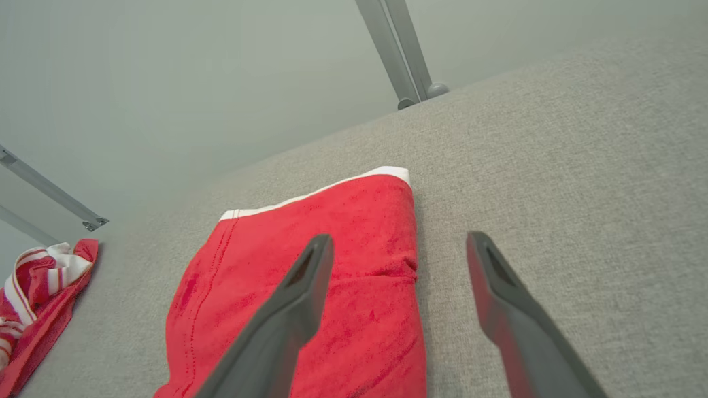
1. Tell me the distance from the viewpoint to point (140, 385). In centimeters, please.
About 26.4 cm.
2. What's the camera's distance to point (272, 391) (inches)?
It's roughly 2.6 in from the lens.
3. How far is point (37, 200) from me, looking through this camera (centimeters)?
Somewhere near 98.9 cm.
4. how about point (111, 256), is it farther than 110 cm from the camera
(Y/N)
N
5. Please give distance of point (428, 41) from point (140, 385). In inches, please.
They're about 24.7 in apart.
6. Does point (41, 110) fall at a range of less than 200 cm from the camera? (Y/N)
Y
